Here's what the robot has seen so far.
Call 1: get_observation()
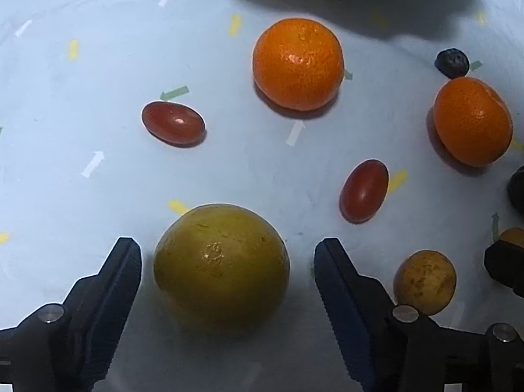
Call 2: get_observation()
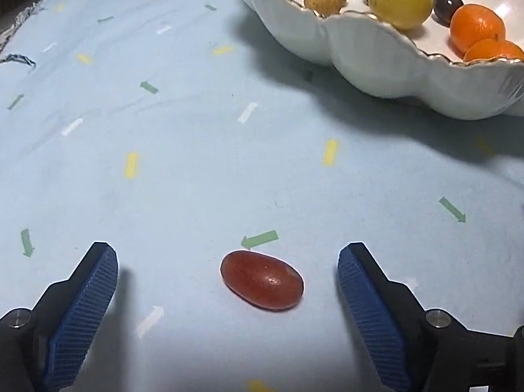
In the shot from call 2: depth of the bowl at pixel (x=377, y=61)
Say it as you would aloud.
Five inches

